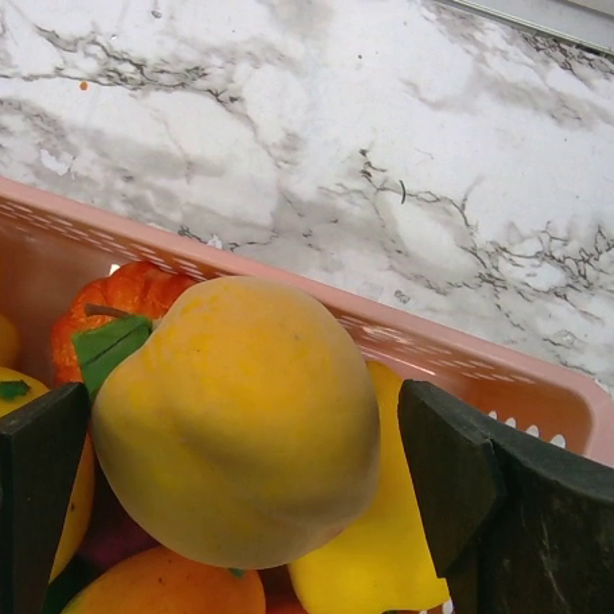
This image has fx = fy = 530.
- The pink basket at (58, 243) is how far from the food at (160, 598)? Give it in inches. Answer in JSON.
- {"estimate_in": 6.4}
- How wide should I open the fingers to get around the yellow pear-shaped fruit at (239, 427)? Give it in inches. Answer in JSON.
- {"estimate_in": 2.8}
- Okay, the pink basket versus the yellow pear-shaped fruit at (239, 427): which one's closer to the camera? Answer in JSON.
- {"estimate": "yellow pear-shaped fruit"}
- How far into the scene is the food at (160, 598), counting from the camera? Give it in inches. Answer in JSON.
- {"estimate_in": 6.1}
